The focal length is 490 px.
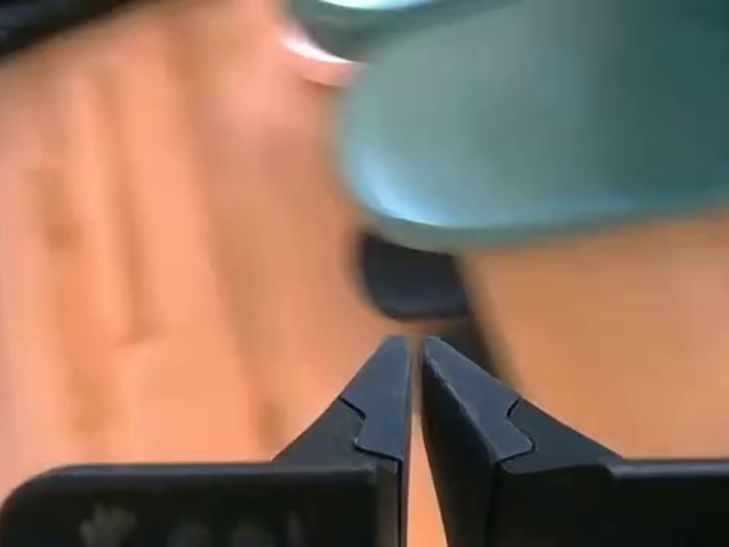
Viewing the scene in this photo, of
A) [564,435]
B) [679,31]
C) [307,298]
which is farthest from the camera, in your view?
[307,298]

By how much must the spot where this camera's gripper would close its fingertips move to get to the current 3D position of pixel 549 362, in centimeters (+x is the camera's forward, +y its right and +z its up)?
(4.9, 4.7, -1.1)

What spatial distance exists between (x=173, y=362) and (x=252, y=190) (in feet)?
0.430

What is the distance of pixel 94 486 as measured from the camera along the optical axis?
0.034 m

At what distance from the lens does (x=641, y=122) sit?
142 millimetres

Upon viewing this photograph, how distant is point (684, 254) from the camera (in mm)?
157

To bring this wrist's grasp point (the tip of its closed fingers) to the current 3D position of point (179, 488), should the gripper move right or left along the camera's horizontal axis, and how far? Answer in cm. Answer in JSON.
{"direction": "left", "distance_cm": 2.6}

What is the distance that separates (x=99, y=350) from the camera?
0.352 meters

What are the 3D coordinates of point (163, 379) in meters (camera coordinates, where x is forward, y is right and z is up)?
(0.339, -0.137, -0.072)

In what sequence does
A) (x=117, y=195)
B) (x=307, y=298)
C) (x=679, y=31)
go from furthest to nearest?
1. (x=117, y=195)
2. (x=307, y=298)
3. (x=679, y=31)

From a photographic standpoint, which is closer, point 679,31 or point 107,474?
point 107,474

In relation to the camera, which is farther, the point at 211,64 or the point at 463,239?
the point at 211,64

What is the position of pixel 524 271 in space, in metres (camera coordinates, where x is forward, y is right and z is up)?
(0.166, 0.054, 0.001)

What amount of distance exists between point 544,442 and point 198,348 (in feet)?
1.018

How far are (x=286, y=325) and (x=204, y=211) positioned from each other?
0.106 meters

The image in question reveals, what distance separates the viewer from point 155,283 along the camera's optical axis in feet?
1.166

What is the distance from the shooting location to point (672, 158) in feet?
0.456

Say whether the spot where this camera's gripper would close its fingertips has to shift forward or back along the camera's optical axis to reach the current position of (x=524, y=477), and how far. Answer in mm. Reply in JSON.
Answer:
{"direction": "back", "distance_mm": 55}

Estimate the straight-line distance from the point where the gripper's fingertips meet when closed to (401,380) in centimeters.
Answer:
3.0

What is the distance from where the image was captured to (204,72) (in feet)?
1.264

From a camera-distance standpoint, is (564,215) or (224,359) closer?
(564,215)

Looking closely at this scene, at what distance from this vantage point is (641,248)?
160mm

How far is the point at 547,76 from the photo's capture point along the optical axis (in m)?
0.150

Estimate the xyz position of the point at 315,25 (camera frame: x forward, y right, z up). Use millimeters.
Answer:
(163, -16, 82)

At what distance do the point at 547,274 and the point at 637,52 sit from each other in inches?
2.85

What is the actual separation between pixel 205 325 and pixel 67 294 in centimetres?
11.5

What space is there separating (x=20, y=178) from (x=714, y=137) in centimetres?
45.7
